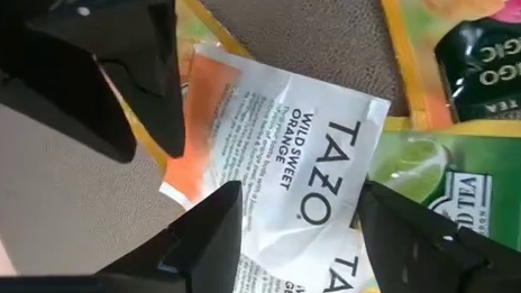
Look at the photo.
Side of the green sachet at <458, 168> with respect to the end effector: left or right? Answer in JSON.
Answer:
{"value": "right"}
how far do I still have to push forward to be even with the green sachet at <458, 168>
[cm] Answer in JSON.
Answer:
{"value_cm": 0.7}
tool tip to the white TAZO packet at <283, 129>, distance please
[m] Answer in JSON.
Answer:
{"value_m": 0.024}
